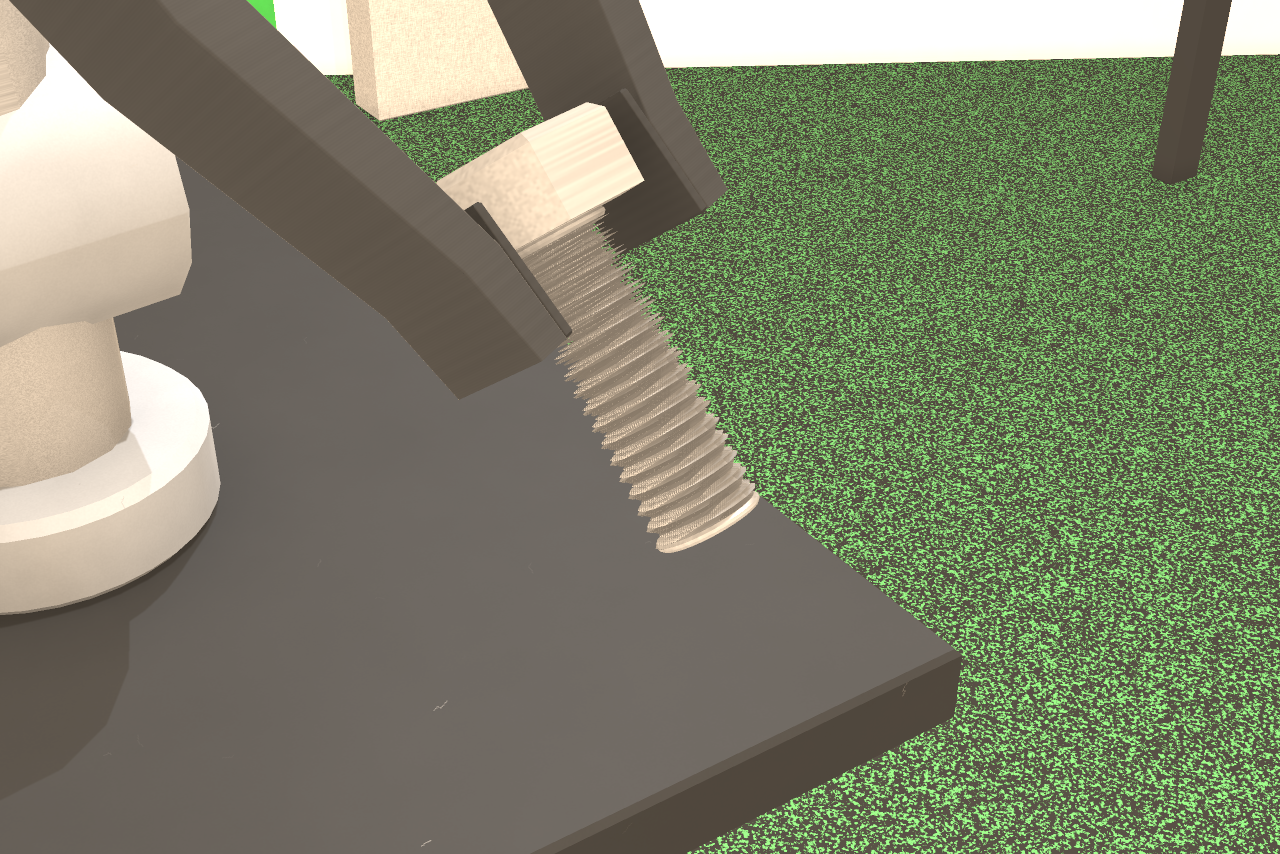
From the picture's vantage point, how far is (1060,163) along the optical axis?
3.124 metres

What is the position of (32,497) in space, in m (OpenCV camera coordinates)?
(-0.193, 0.022, 0.507)

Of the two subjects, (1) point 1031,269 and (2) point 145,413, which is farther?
(1) point 1031,269

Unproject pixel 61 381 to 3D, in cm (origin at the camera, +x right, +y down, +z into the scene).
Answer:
(-18.3, -1.4, 50.4)

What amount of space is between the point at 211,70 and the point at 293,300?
0.489m

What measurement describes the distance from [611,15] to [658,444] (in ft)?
0.235

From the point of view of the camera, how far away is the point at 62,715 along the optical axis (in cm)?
47.3

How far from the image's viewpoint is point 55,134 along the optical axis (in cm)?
47.1

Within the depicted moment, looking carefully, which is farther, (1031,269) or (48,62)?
(1031,269)

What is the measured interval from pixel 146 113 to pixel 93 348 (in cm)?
30.2

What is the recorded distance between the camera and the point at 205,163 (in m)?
0.234

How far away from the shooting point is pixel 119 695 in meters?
0.480

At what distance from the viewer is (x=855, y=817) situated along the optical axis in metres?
1.658

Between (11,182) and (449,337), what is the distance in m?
0.270

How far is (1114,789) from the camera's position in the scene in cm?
169.2

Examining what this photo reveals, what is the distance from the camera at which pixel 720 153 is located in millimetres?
3162

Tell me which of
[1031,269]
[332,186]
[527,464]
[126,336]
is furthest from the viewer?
[1031,269]
